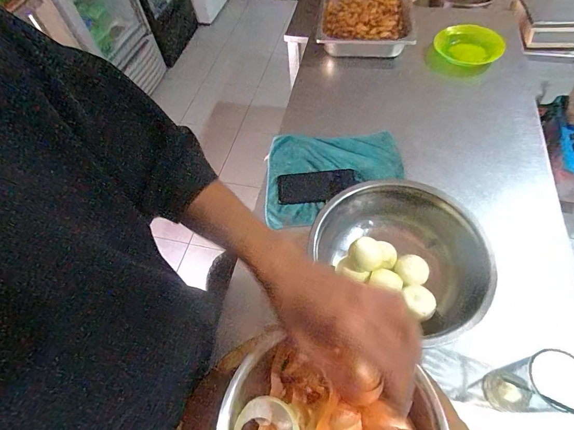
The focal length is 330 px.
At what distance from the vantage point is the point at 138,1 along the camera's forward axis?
2074 millimetres

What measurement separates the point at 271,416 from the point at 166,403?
14.1cm

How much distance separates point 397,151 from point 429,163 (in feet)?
0.257

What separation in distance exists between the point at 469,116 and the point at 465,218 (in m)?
0.393

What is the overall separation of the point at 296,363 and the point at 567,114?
5.002 ft

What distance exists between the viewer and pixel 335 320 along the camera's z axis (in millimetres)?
287

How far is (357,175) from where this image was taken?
0.735m

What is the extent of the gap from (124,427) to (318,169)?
1.892ft

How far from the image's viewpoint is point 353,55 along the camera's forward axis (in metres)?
0.924

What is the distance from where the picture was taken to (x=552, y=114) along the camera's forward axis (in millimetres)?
1336

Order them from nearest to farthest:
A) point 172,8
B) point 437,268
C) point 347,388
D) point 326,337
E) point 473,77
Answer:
1. point 326,337
2. point 347,388
3. point 437,268
4. point 473,77
5. point 172,8

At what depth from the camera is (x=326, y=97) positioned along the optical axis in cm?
95.6

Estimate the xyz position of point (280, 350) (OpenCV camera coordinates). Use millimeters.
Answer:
(-8, 174, 426)

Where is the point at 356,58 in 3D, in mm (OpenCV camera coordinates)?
(197, -441, 941)

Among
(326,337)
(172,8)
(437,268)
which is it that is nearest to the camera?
(326,337)

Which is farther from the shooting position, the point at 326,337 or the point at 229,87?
the point at 229,87

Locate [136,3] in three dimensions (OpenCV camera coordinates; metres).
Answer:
(-0.938, -1.316, 2.078)

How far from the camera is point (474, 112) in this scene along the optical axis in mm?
820

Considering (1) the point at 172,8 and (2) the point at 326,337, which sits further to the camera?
(1) the point at 172,8

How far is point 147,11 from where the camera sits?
7.042 ft

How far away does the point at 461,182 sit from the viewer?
0.721 metres

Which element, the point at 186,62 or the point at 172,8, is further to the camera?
the point at 186,62

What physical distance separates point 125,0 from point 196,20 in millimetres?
559
